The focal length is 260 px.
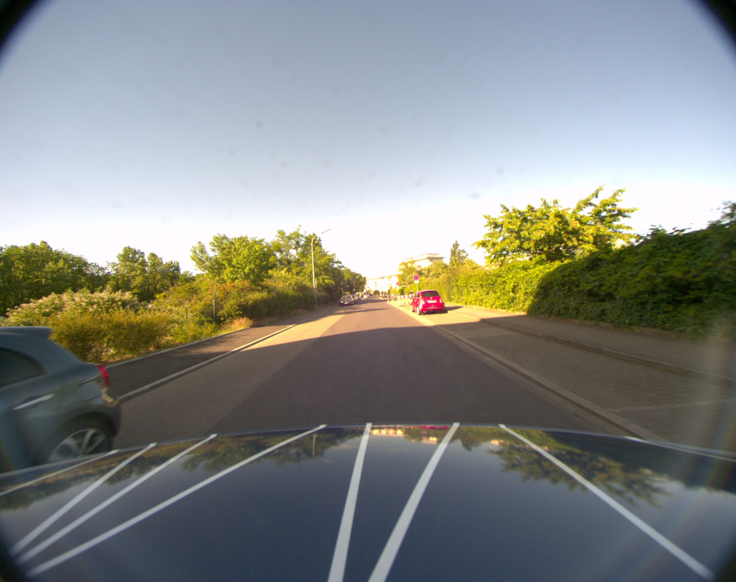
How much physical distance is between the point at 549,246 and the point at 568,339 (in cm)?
604

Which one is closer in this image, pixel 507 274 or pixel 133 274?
pixel 507 274

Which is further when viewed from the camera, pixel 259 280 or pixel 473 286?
pixel 259 280

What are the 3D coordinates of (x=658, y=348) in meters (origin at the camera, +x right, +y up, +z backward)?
(6.00, -1.13, -5.36)

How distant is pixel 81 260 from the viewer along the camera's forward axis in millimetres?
74292

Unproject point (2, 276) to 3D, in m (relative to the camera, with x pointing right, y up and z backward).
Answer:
(-67.12, 3.08, -47.29)

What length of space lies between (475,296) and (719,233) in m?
11.2

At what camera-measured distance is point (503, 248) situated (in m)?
11.2

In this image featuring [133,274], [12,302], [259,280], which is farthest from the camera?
[133,274]

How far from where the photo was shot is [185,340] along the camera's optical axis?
10288 mm

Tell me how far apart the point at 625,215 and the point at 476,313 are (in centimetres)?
703

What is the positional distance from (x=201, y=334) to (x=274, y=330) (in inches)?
125

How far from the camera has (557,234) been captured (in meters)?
10.2

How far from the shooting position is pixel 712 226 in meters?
4.99

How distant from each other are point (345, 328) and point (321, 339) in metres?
2.56

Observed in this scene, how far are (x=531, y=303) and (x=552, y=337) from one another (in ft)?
12.1

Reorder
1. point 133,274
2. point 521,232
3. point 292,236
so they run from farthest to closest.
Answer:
point 133,274 > point 292,236 > point 521,232

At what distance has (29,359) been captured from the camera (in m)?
2.22

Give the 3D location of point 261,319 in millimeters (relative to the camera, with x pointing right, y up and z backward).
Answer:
(-6251, -1498, -14980)

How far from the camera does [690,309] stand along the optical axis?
536 cm

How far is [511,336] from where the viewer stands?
27.3 feet

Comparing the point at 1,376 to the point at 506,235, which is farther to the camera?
the point at 506,235

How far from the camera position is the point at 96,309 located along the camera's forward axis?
12.7 m
